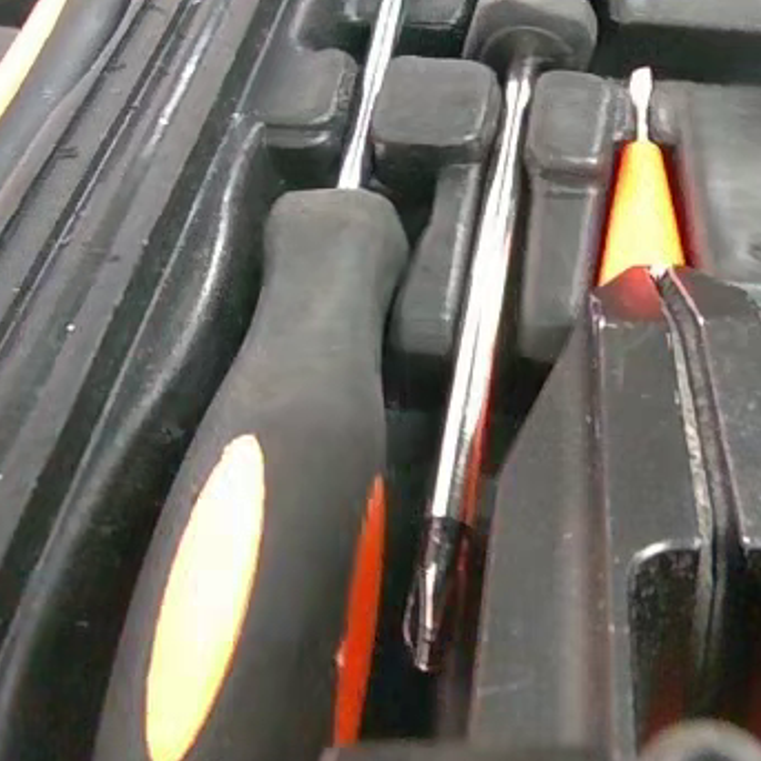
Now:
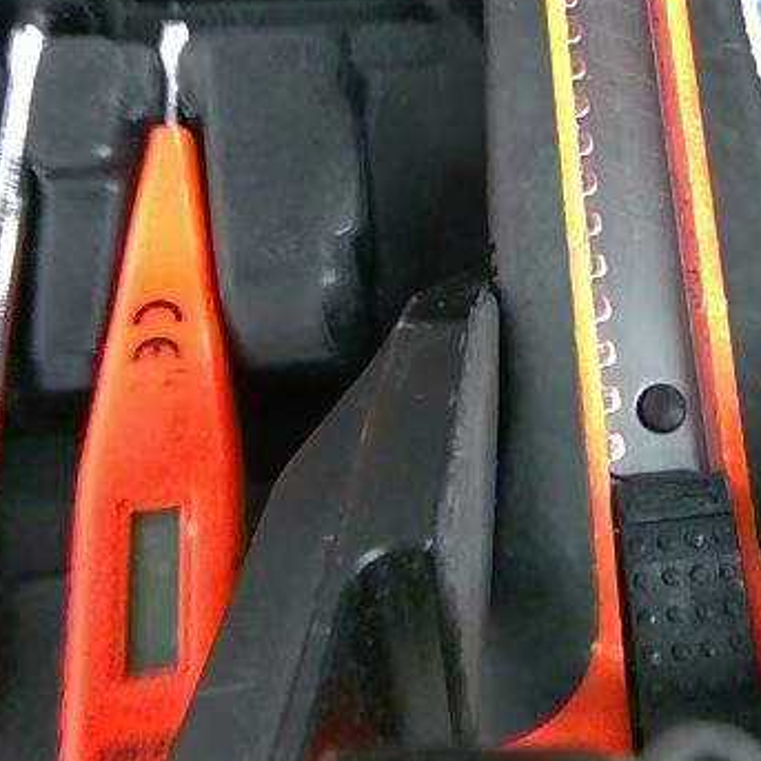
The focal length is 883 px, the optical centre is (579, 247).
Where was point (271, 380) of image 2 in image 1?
hidden
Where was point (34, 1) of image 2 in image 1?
[531, 44]
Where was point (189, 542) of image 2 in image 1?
hidden
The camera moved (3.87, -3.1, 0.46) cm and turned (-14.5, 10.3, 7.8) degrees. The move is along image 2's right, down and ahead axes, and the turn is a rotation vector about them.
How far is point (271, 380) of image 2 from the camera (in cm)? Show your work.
In image 1: hidden, so can't triangulate
Depth by eye ≈ 11.3 cm
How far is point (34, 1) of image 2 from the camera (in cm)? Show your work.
In image 1: (531, 44)
Lens distortion: small
With the camera's turn undone = (531, 44) rotated by (14.5, -10.3, -7.8) degrees = (307, -201)
Disparity in x = 307 - 34 = 273 px
Pixels from centre = 307 - 579 = -272 px
Depth = (focal length * move right - pixels from centre * move ahead) / disparity = (883 * 3.87 - (-272) * 0.46) / 273 = (3417.21 - (-125.12)) / 273 = 3542.33 / 273 = 13.0 cm
